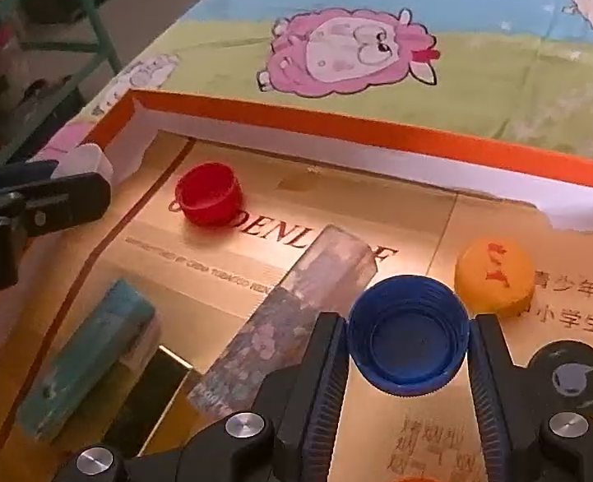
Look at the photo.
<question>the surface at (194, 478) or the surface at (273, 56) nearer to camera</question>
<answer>The surface at (194, 478)</answer>
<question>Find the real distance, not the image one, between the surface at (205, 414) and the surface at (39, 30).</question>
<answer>About 271.6 cm</answer>
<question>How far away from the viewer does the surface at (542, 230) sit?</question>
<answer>About 18.3 cm</answer>
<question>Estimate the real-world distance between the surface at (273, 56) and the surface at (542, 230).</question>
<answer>About 21.2 cm</answer>
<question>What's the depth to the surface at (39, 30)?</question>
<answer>About 224.2 cm</answer>
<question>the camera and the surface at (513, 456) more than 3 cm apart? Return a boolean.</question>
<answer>True</answer>
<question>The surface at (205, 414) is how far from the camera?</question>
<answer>About 15.6 cm</answer>
